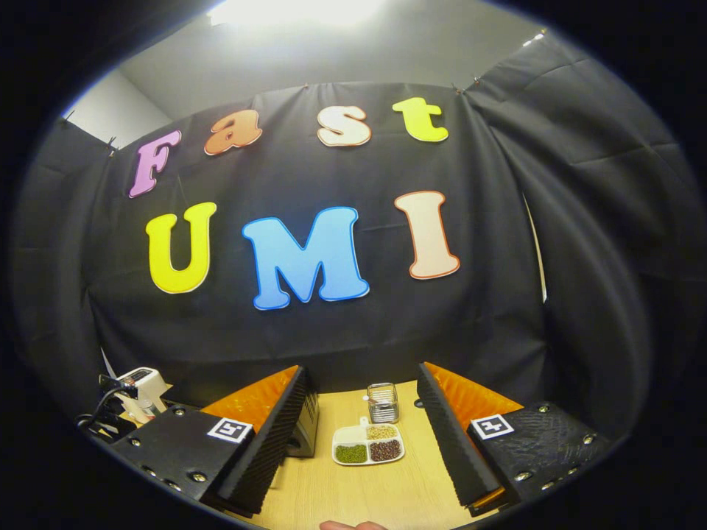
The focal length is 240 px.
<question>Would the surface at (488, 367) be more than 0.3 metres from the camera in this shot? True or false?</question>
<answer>True.</answer>
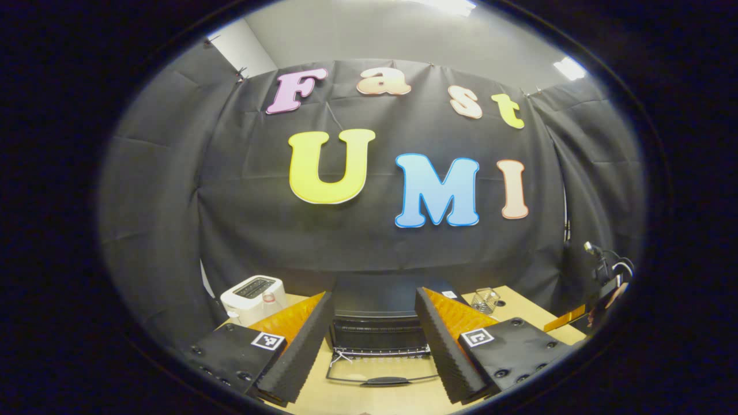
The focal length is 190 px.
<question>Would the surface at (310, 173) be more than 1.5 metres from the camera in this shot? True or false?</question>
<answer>False.</answer>
